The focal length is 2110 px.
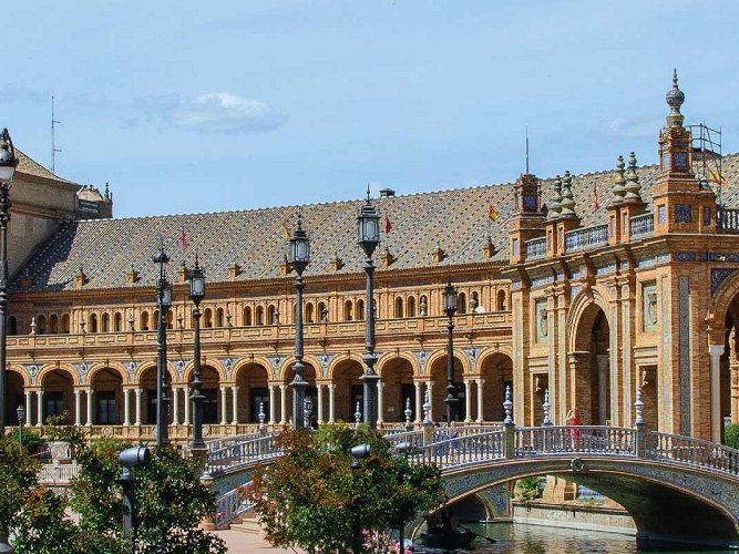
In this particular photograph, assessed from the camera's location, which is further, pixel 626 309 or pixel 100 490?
pixel 626 309

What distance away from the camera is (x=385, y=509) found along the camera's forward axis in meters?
42.7

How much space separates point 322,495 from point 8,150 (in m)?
9.67

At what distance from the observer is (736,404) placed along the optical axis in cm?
7534

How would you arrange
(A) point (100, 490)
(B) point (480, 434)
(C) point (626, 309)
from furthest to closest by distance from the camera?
(C) point (626, 309) → (B) point (480, 434) → (A) point (100, 490)

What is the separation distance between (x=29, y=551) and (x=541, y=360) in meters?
42.2

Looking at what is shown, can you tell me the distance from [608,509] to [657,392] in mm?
4951

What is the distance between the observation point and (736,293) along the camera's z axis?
209ft

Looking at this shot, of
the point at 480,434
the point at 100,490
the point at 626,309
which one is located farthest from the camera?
the point at 626,309

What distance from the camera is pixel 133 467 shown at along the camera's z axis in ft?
111

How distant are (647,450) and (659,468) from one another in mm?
575

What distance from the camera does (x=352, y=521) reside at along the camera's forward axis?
4219 cm

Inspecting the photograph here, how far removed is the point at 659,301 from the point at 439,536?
10632 millimetres

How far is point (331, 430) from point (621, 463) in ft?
44.1

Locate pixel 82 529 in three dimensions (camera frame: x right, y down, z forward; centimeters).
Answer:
(-489, 430, 3601)

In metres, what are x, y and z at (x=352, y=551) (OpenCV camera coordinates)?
(-0.33, 5.48, 42.19)

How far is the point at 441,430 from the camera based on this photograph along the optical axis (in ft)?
194

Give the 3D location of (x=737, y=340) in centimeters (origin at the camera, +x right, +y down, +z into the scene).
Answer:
(1184, 205, 6797)

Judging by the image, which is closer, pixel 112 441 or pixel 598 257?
pixel 112 441

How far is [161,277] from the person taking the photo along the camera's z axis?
58361 millimetres

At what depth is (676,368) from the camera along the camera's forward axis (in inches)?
2490

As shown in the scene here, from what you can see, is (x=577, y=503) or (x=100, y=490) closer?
(x=100, y=490)

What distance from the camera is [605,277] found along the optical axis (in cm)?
6898
